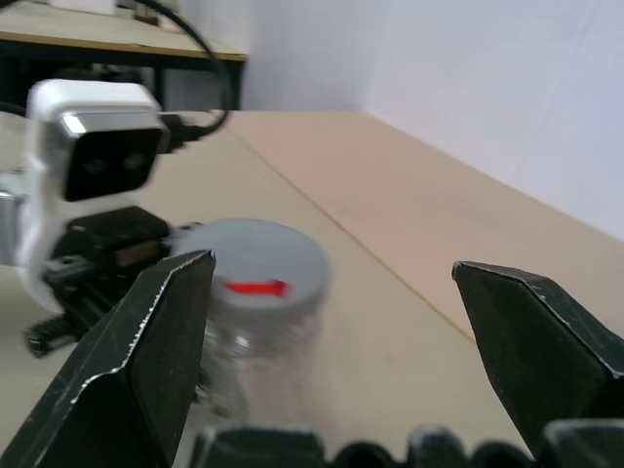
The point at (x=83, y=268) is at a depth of 0.164m.
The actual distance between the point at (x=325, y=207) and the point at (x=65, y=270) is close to 0.335m.
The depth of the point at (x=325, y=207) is 0.469m.
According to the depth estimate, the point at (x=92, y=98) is 0.148m from the camera.
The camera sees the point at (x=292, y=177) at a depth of 0.527m.
